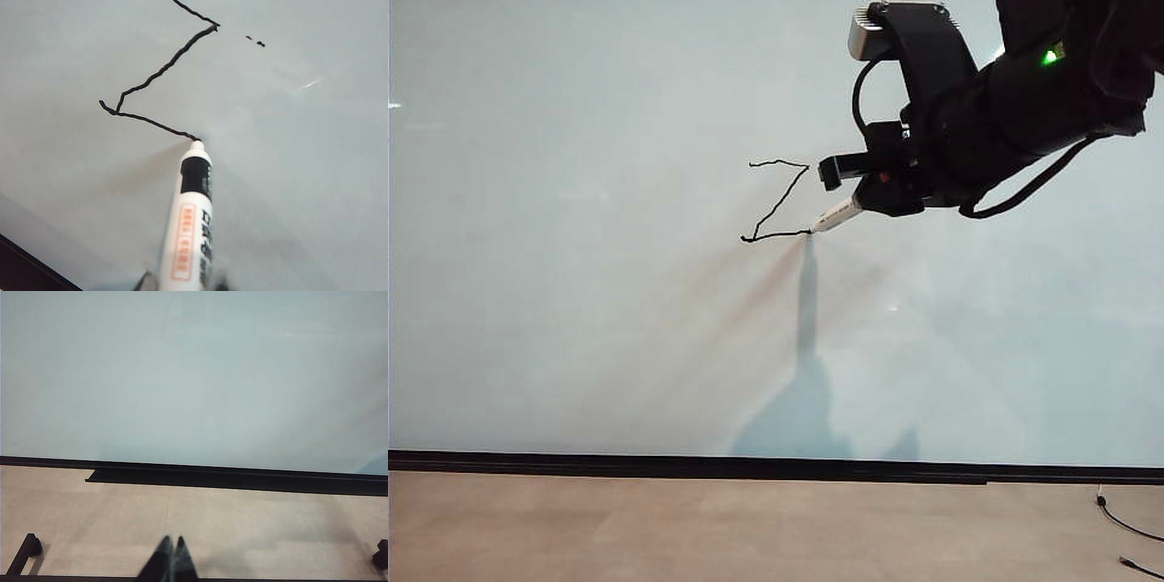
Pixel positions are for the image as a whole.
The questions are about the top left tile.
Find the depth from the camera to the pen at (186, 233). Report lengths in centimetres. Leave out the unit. 11.0
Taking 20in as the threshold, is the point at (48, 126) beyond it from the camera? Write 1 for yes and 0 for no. 0
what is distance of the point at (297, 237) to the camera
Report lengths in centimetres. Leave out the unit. 18.6
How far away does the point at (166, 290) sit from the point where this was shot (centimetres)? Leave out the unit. 8.9
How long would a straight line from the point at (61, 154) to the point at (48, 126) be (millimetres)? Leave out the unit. 21
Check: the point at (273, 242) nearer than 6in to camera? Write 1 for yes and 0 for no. 0
